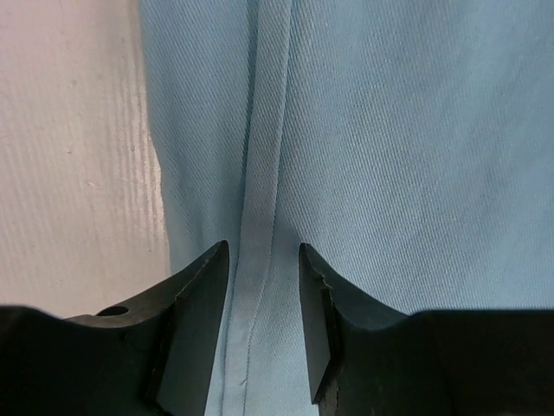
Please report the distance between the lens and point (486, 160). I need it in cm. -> 14.9 centimetres
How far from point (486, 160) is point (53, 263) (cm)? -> 20.8 centimetres
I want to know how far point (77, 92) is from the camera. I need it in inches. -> 5.4 inches
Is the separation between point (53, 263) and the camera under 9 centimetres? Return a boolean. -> False
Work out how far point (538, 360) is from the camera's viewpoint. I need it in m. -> 0.031 metres
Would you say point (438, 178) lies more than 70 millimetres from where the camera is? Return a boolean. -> True
